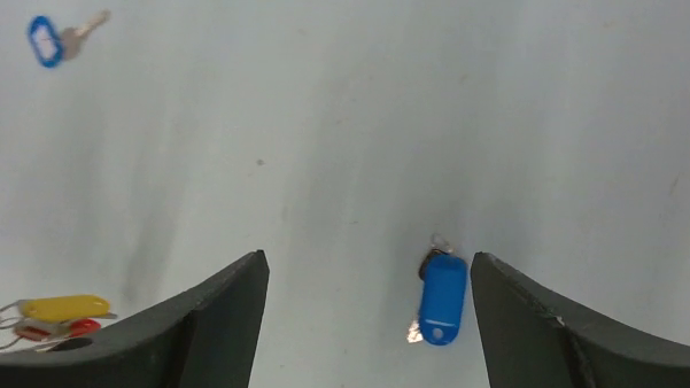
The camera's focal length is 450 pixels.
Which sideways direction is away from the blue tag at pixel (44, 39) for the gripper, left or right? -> Right
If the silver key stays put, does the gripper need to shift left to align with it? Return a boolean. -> True
